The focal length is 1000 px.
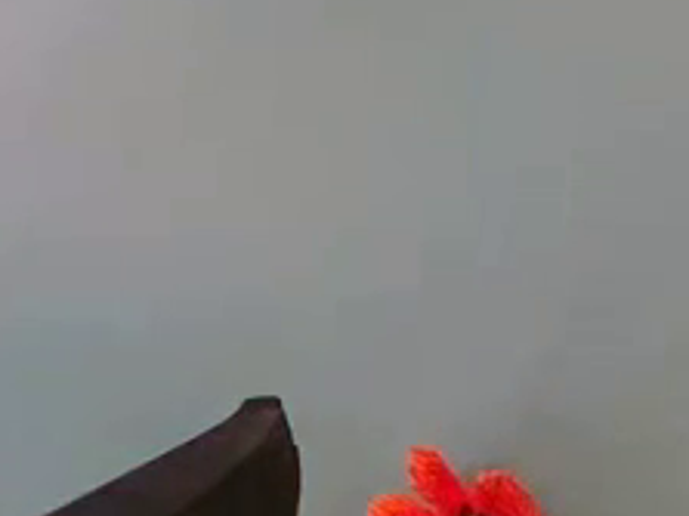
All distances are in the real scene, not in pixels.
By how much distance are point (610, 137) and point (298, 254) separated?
0.075 metres

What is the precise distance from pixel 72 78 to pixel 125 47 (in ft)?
0.051

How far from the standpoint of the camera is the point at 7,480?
24.0 centimetres

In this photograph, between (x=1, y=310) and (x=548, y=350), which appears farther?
(x=1, y=310)

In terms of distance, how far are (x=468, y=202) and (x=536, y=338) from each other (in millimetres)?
35

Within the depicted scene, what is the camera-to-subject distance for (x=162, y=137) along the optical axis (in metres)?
0.254

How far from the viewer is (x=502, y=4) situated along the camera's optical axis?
9.19 inches

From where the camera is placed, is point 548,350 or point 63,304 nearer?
point 548,350

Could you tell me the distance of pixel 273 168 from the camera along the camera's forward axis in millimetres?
241

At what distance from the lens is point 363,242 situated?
0.748 ft

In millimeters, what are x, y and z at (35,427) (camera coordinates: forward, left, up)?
(242, 68, -39)

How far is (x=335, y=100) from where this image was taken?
0.241 m

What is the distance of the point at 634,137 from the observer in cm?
21.3

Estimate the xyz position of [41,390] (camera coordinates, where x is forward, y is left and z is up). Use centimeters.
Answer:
(24.4, 6.8, -3.1)

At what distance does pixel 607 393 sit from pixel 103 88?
0.484ft

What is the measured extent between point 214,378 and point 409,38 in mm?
91

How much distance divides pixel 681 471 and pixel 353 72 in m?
0.119

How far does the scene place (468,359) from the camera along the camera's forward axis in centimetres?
21.2

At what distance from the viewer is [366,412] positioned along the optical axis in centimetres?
21.6

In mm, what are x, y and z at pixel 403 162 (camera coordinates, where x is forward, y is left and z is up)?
(230, -14, 22)
